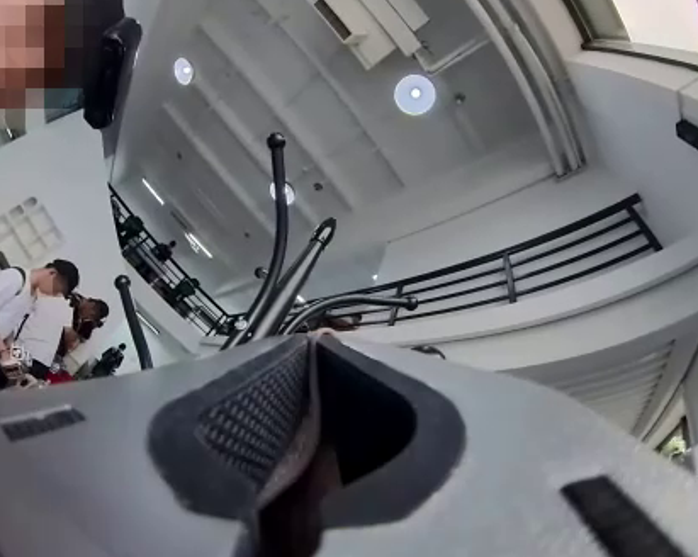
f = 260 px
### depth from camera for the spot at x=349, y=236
5.36 metres.

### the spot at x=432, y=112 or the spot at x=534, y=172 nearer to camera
The spot at x=534, y=172.

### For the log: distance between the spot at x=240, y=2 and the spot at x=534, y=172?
5.79 metres.

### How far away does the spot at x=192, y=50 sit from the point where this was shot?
3.58 metres.

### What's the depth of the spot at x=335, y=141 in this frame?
4.54 metres.

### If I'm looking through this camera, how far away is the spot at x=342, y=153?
4.71 metres.

